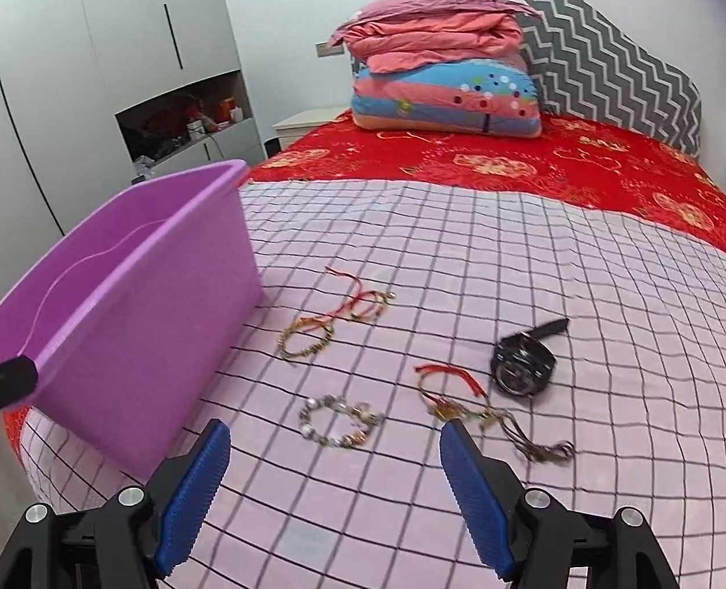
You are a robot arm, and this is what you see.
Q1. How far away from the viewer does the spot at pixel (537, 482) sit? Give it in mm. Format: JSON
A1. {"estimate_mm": 247}

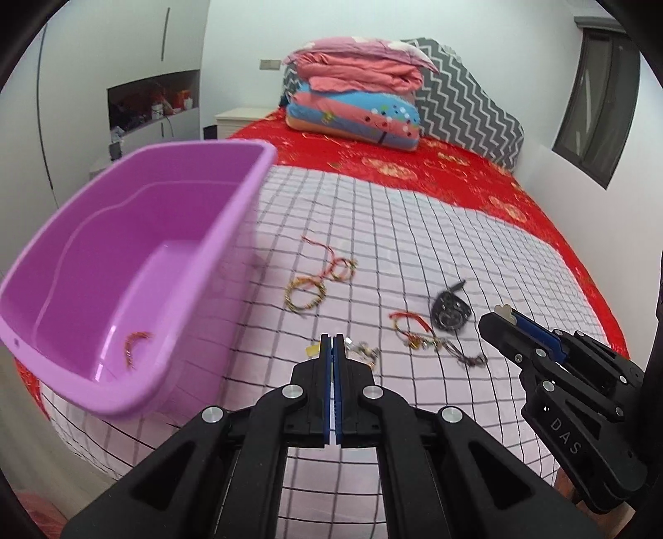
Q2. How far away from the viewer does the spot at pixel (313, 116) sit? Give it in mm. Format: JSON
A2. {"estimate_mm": 982}

